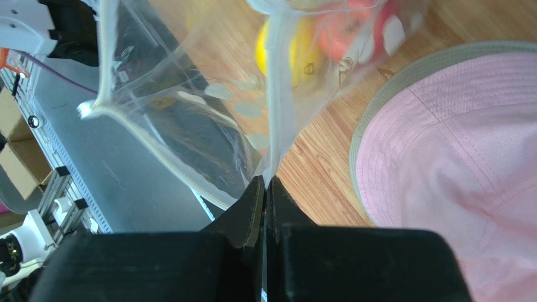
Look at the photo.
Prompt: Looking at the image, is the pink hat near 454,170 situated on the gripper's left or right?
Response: Right.

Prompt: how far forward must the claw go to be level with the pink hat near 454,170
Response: About 0.02 metres.

